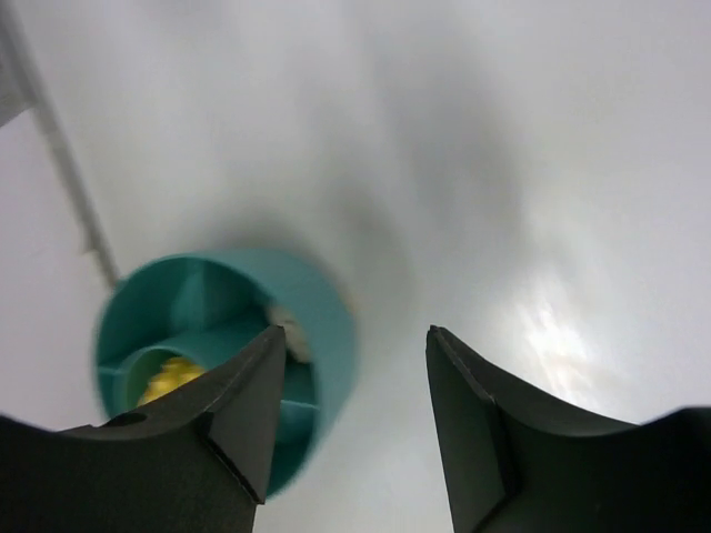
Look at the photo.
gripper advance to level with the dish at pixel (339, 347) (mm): 61
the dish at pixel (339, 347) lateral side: left
